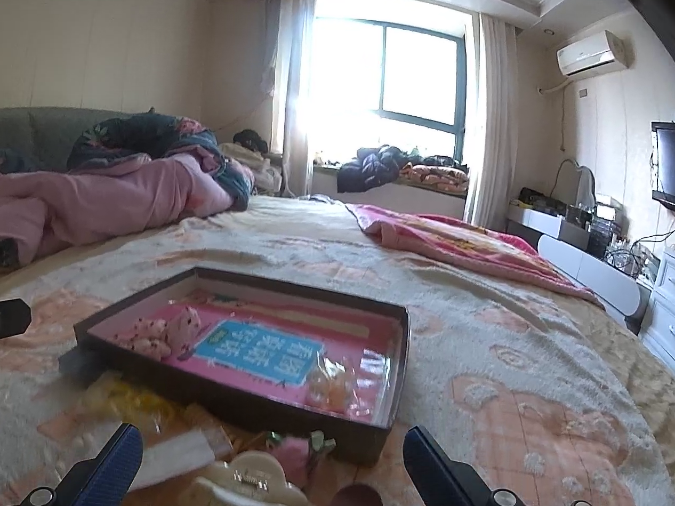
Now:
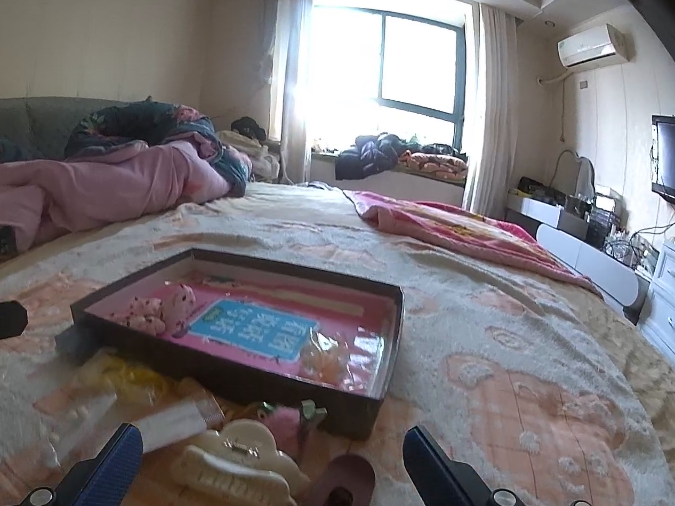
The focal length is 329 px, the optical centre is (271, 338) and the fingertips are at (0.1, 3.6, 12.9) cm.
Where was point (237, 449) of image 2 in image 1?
[247, 483]
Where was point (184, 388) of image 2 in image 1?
[191, 415]
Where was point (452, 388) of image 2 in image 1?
[458, 411]
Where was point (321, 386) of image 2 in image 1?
[329, 415]
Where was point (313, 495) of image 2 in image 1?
out of view
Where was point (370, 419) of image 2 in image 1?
[377, 446]
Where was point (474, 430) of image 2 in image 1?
[479, 453]
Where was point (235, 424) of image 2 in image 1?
[244, 456]
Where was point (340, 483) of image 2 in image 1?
out of view
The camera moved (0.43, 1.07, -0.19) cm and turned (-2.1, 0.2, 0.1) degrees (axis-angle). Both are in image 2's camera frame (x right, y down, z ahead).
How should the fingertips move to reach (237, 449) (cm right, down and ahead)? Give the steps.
In image 1: (247, 483)
Lens distortion: too large to triangulate
Depth by eye ≈ 15.7 cm
Right of the camera ≈ -1.7 cm
Down from the camera ≈ 5.6 cm
Offset = (right, down, depth) − fingertips = (-1.7, 5.6, 15.7) − (0.1, 3.6, 12.9) = (-1.8, 2.0, 2.8) cm
Would the fingertips close on that exact spot? no
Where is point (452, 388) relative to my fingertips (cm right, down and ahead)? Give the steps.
In image 1: (458, 411)
Lens distortion: too large to triangulate
Depth by eye ≈ 26.3 cm
Right of the camera ≈ 16.4 cm
Down from the camera ≈ 4.6 cm
Offset = (right, down, depth) − fingertips = (16.4, 4.6, 26.3) − (0.1, 3.6, 12.9) = (16.3, 1.0, 13.4) cm
Would the fingertips close on that exact spot? no
